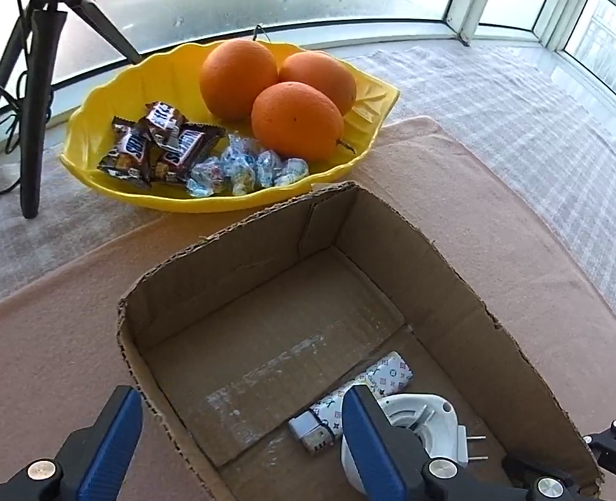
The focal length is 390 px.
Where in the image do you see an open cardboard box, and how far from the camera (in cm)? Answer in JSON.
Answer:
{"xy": [224, 261], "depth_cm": 20.9}

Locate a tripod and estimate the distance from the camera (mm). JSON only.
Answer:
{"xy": [40, 77], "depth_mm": 204}

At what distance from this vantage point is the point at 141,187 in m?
0.26

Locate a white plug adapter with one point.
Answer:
[414, 420]

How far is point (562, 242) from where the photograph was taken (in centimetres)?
37.7

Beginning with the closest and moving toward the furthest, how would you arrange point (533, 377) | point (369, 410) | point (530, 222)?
point (369, 410) < point (533, 377) < point (530, 222)

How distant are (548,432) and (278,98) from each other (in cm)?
29.6

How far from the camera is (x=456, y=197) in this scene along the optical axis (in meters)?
0.36

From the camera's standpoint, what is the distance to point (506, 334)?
0.655 feet

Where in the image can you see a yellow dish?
(186, 191)

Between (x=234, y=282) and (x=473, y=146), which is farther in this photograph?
(x=473, y=146)

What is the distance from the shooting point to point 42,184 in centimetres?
27.0

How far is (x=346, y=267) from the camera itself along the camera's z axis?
0.897 feet

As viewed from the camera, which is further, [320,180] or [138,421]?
[320,180]

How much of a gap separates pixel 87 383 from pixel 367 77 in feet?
1.20

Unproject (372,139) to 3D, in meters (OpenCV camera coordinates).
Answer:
(0.057, -0.095, 0.326)

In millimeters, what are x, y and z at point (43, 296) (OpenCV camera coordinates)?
(-173, 27, 214)

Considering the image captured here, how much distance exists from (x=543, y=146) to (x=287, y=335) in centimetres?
52.1

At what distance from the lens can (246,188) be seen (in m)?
0.27

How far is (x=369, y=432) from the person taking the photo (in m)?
0.09

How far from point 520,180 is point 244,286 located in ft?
1.23

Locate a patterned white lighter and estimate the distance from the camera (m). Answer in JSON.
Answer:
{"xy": [383, 376], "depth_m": 0.221}
